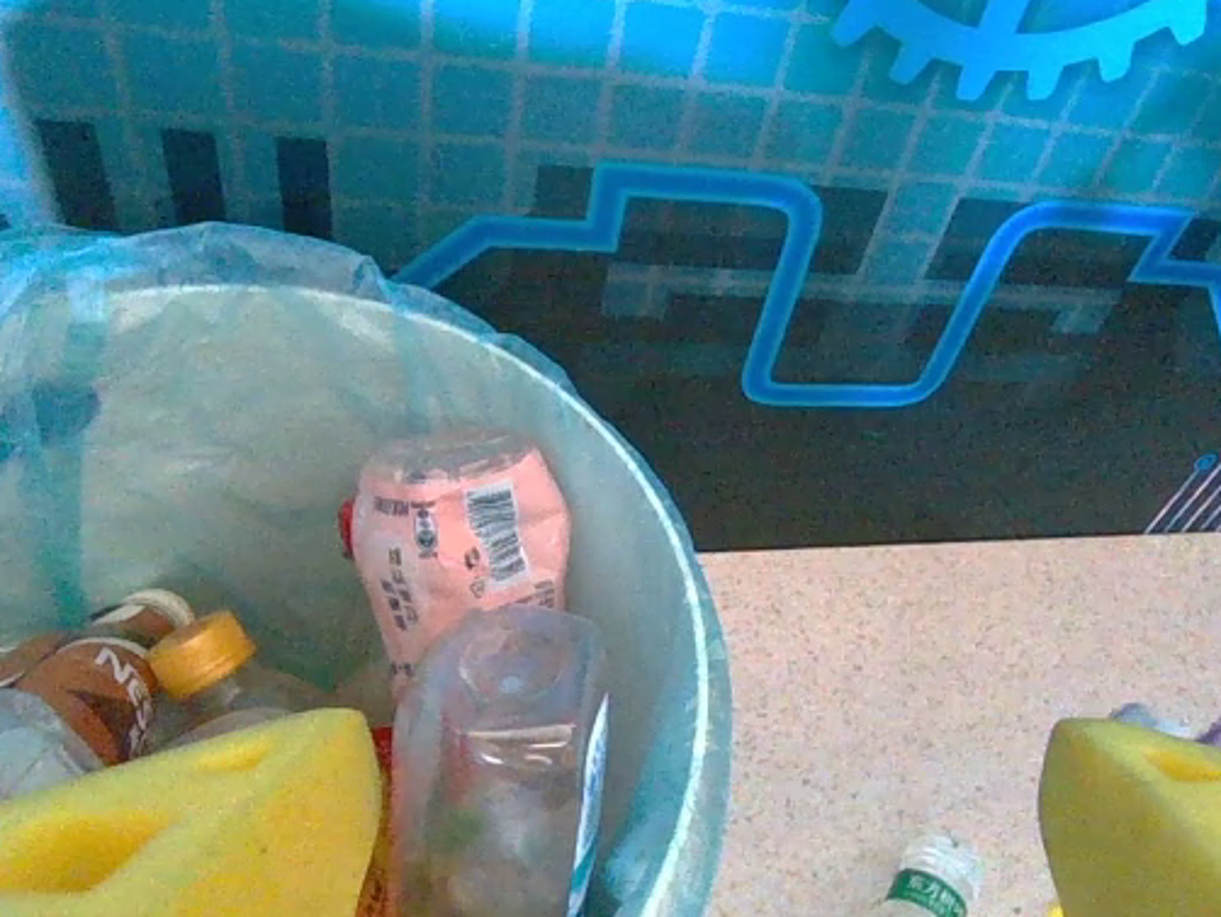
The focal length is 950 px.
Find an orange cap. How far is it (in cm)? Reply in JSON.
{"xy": [198, 653], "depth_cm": 31.2}
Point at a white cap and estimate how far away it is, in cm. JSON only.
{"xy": [940, 857], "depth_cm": 50.2}
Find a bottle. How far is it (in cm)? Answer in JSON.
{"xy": [502, 713], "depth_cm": 22.6}
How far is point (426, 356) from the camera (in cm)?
32.3
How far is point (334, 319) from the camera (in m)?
0.317
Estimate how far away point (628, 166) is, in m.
0.433
